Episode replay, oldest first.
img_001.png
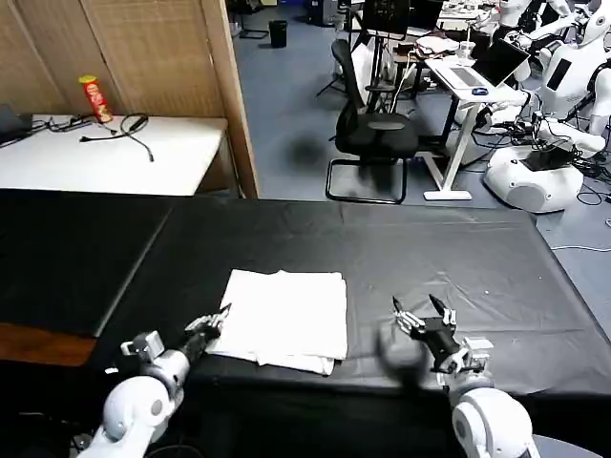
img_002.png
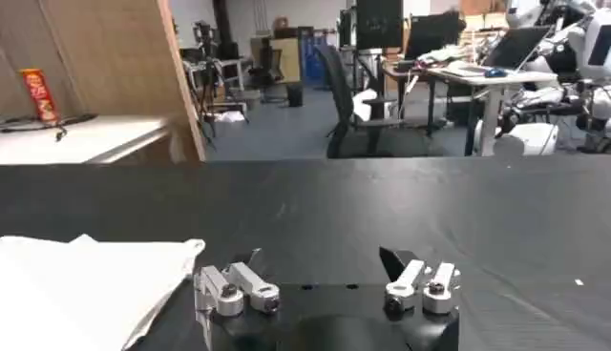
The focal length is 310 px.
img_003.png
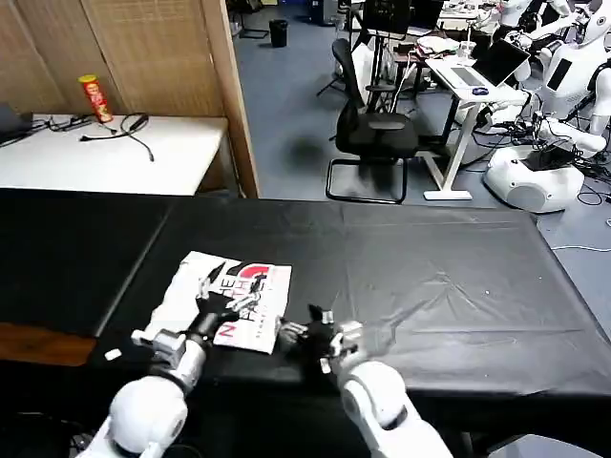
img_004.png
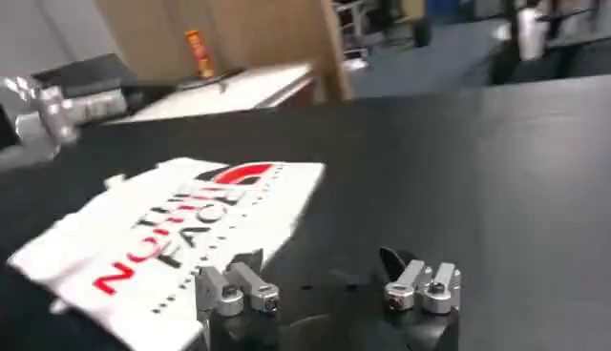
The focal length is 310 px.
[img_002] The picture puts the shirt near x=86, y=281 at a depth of 332 millimetres.
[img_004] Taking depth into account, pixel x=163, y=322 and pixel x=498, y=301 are 237 millimetres apart.
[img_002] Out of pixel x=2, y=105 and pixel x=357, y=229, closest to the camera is pixel x=357, y=229.
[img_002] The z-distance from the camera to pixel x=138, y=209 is 492 millimetres.
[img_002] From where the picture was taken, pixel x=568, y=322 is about 247 millimetres away.
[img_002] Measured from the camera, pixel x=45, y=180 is 643 millimetres away.
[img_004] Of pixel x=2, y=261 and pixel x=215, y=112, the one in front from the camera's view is pixel x=2, y=261.
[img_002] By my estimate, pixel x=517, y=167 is 524 millimetres from the camera.
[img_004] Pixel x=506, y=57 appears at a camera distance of 1333 millimetres.
